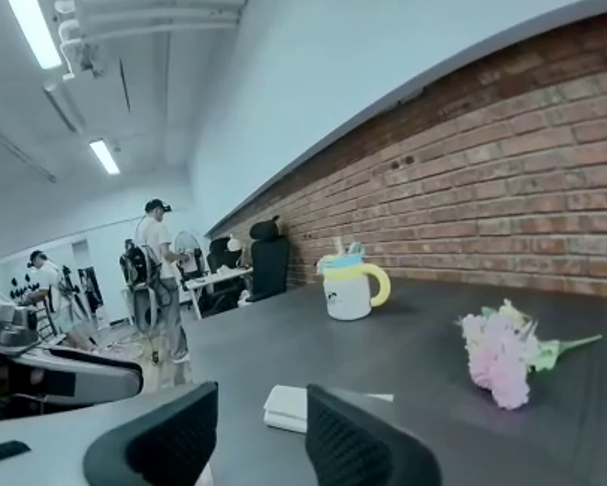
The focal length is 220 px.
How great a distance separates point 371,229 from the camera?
1128 mm

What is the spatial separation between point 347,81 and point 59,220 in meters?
5.28

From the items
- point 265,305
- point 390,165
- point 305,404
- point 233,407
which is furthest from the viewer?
point 390,165

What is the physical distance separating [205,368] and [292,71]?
4.656ft

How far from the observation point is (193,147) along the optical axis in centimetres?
339.4

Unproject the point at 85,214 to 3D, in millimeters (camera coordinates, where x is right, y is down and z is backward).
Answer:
(-4153, -737, -3204)

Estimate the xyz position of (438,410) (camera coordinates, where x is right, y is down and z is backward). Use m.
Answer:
(0.181, 0.199, -0.226)

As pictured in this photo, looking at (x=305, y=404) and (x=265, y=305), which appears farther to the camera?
(x=265, y=305)

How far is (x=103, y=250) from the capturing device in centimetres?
334.6

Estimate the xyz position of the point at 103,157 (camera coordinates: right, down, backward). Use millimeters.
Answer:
(-2850, -1408, -2516)

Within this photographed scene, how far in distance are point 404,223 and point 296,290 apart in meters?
0.55

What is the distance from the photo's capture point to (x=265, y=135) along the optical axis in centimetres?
152.3

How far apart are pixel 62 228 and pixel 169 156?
2.63 m

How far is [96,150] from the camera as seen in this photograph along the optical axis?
2.26 metres

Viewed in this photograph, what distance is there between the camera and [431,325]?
45.5 cm

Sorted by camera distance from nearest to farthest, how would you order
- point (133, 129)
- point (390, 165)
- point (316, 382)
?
point (316, 382), point (390, 165), point (133, 129)

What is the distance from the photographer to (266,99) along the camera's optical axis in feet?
4.57

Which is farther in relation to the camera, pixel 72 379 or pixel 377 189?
pixel 377 189

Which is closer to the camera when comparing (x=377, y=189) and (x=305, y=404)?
(x=305, y=404)

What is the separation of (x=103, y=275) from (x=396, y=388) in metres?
5.00

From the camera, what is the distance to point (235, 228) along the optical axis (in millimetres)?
2876

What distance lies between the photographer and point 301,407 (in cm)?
24.0

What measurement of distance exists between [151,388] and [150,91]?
327.4cm
